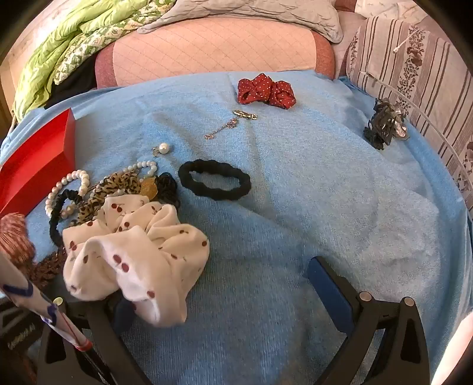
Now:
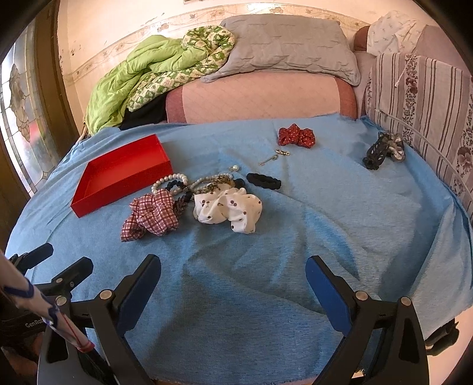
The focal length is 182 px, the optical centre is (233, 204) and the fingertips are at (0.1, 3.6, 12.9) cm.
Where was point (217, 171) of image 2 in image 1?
[134, 157]
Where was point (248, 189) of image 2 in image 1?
[182, 202]
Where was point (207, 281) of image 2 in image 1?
out of view
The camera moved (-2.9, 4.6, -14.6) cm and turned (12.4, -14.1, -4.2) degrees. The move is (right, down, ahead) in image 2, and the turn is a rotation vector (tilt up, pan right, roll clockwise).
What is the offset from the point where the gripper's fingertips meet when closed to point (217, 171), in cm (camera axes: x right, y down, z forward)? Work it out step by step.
In image 1: (134, 157)
Lens distortion: too large to triangulate
Depth ≈ 34.6 cm
Right of the camera = (x - centre x) × depth / focal length = (217 - 233) × 34.6 / 182 = -3.0 cm
Down from the camera = (y - centre y) × depth / focal length = (171 - 204) × 34.6 / 182 = -6.3 cm
From the fingertips = (right, down, depth) - fingertips = (-3.0, -6.3, 34.6) - (0.1, 3.6, 12.9) = (-3.1, -9.9, 21.7) cm
Between the fingers? no
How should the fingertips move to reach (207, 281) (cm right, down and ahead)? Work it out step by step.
In image 1: out of view, so can't triangulate
Depth ≈ 16.6 cm
Right of the camera ≈ -2.5 cm
Down from the camera ≈ 7.6 cm
From the fingertips = (right, down, depth) - fingertips = (-2.5, 7.6, 16.6) - (0.1, 3.6, 12.9) = (-2.6, 4.0, 3.7) cm
Between the fingers? no
